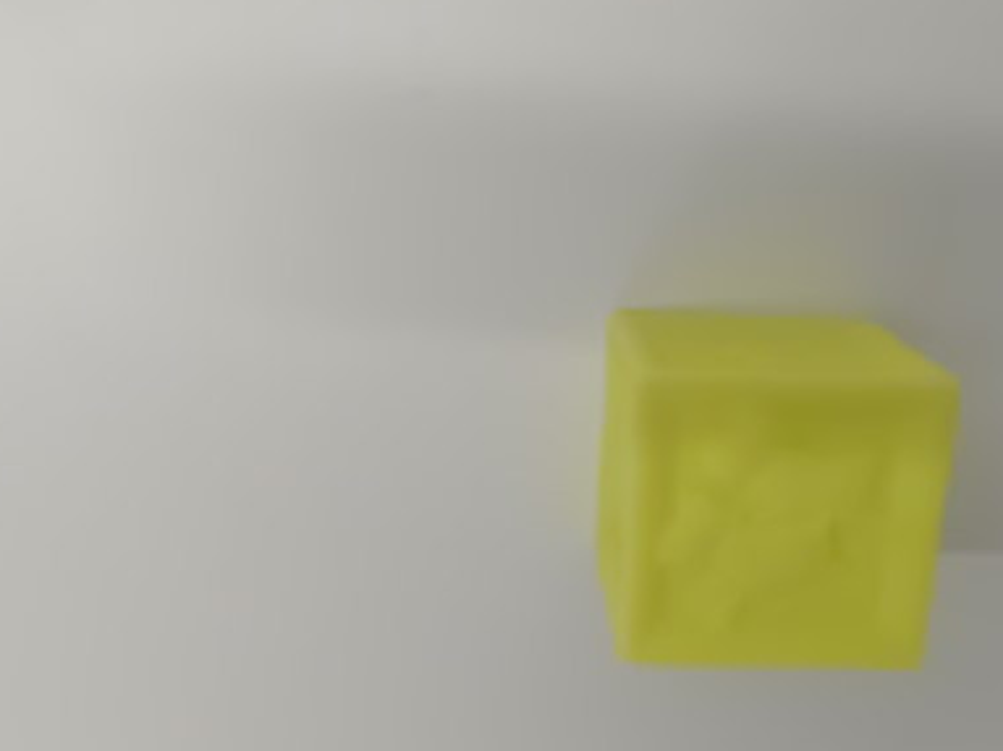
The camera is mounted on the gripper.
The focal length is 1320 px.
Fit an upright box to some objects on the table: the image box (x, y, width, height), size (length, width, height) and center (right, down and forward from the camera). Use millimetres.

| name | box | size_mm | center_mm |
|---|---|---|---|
| yellow cube | [597, 311, 361, 359] | [57, 56, 51] | [47, 19, 256] |

